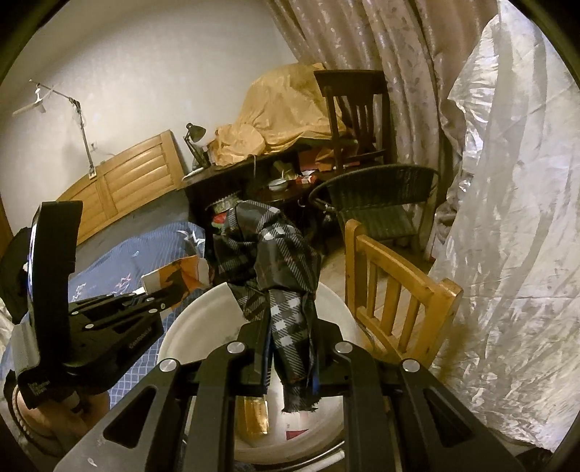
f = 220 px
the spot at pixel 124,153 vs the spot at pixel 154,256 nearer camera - The spot at pixel 154,256
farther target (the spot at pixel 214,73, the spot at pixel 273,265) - The spot at pixel 214,73
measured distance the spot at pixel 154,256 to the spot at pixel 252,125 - 4 feet
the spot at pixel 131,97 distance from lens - 4 feet
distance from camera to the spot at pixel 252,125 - 5 feet
